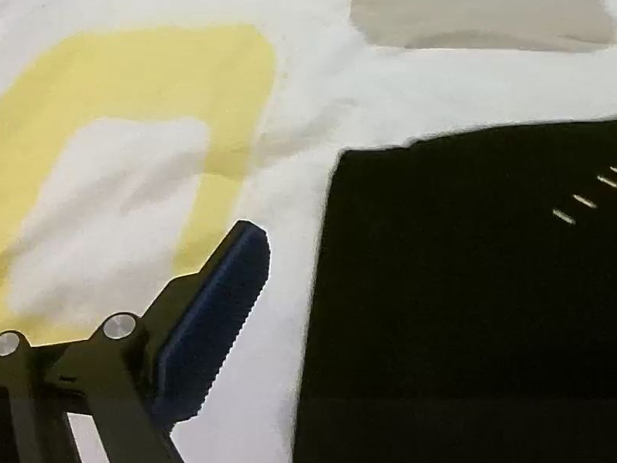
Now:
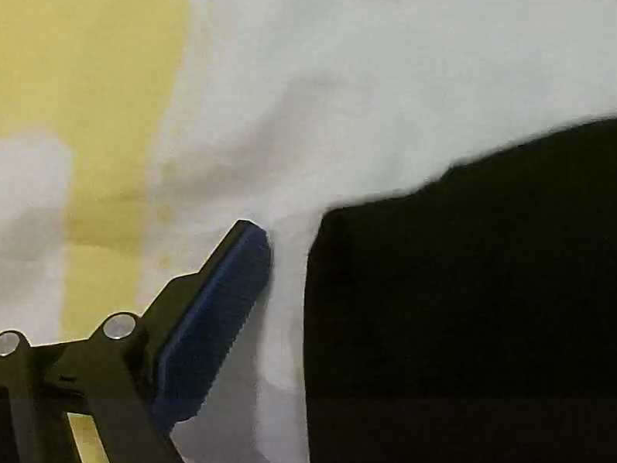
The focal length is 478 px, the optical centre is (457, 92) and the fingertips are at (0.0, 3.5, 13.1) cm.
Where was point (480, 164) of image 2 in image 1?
[429, 141]
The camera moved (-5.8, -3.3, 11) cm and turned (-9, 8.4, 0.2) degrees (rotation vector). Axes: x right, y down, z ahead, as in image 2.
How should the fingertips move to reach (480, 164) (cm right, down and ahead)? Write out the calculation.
Same point in image 1: (429, 141)
Lens distortion: small
Corrected for the turn = (429, 141) rotated by (9, -8.4, -0.2) degrees = (358, 66)
Parallax in x = 358 - 480 = -122 px
Pixels from centre = 358 - 457 = -99 px
Depth = (focal length * move right - pixels from centre * move ahead) / parallax = (478 * (-5.8) - (-99) * 11) / (-122) = (-2772.4 - (-1089)) / (-122) = -1683.4 / (-122) = 13.8 cm
Right of the camera = (x - centre x) * depth / focal length = (480 - 457) * 13.8 / 478 = 0.7 cm
Down from the camera = (y - centre y) * depth / focal length = (164 - 92) * 13.8 / 478 = 2.1 cm
From the fingertips = (right, down, depth) - fingertips = (0.7, 2.1, 13.8) - (0.0, 3.5, 13.1) = (0.7, -1.4, 0.7) cm
Between the fingers? maybe
